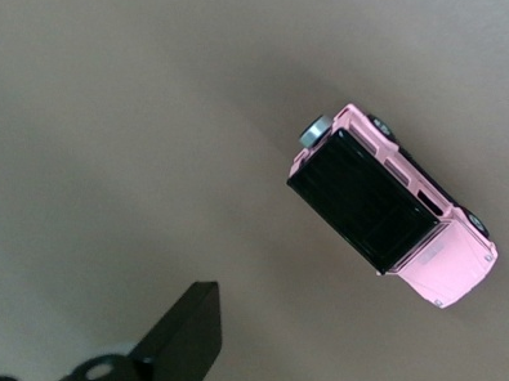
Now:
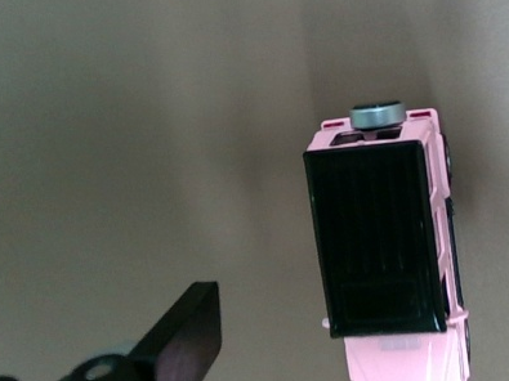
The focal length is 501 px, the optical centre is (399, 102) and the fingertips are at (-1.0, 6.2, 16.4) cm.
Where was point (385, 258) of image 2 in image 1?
[375, 206]
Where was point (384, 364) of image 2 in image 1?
[434, 273]
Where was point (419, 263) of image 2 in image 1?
[394, 194]
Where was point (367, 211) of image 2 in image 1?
[345, 187]
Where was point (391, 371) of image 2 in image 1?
[441, 274]
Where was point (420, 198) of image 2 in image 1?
[367, 158]
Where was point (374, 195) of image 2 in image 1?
[340, 175]
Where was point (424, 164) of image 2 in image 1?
[354, 137]
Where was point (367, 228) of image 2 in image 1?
[352, 196]
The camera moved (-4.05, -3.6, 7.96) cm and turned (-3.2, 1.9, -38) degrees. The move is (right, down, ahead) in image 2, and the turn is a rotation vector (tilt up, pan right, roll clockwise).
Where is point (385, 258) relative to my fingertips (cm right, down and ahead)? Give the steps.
Match in image 1: (375, 206)
Lens distortion: small
With the camera's turn undone = (375, 206) rotated by (3.2, -1.9, 38) degrees = (310, 138)
Parallax in y = 138 - 258 = -120 px
Pixels from centre = 138 - 102 = 36 px
Depth = (focal length * move down - pixels from centre * move ahead) / parallax = (501 * (-3.6) - 36 * 7.96) / (-120) = (-1803.6 - 286.56) / (-120) = -2090.16 / (-120) = 17.4 cm
Right of the camera = (x - centre x) * depth / focal length = (385 - 399) * 17.4 / 501 = -0.5 cm
Down from the camera = (y - centre y) * depth / focal length = (258 - 102) * 17.4 / 501 = 5.4 cm
Offset = (right, down, depth) - fingertips = (-0.5, 5.4, 17.4) - (-1.0, 6.2, 16.4) = (0.5, -0.8, 1.0) cm
Between the fingers? maybe
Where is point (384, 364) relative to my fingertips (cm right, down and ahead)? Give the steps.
Match in image 1: (434, 273)
Lens distortion: small
With the camera's turn undone = (434, 273) rotated by (3.2, -1.9, 38) degrees = (316, 225)
Parallax in y = 225 - 364 = -139 px
Pixels from centre = 225 - 102 = 123 px
Depth = (focal length * move down - pixels from centre * move ahead) / parallax = (501 * (-3.6) - 123 * 7.96) / (-139) = (-1803.6 - 979.08) / (-139) = -2782.68 / (-139) = 20.0 cm
Right of the camera = (x - centre x) * depth / focal length = (384 - 399) * 20.0 / 501 = -0.6 cm
Down from the camera = (y - centre y) * depth / focal length = (364 - 102) * 20.0 / 501 = 10.5 cm
Offset = (right, down, depth) - fingertips = (-0.6, 10.5, 20.0) - (-1.0, 6.2, 16.4) = (0.4, 4.3, 3.6) cm
Between the fingers? no
